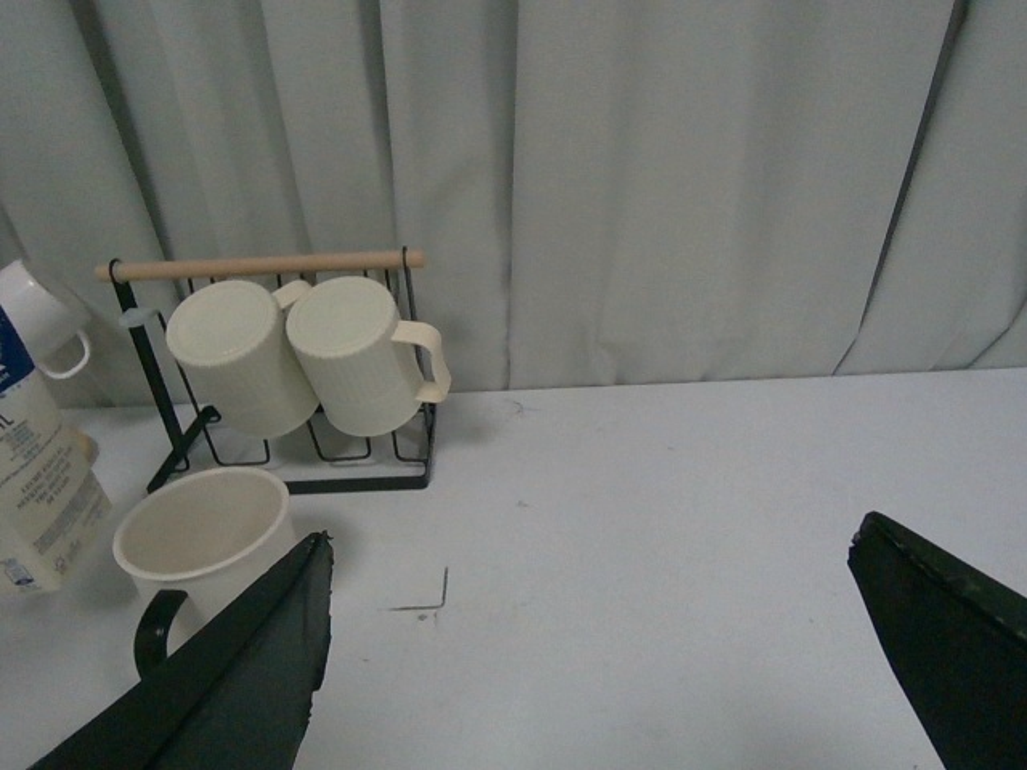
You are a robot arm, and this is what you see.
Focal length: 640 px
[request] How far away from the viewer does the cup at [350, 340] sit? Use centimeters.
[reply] 41.7 centimeters
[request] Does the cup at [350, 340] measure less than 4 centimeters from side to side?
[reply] no
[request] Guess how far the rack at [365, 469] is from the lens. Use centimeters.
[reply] 53.1 centimeters
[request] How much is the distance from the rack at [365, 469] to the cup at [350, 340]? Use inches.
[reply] 5.9 inches
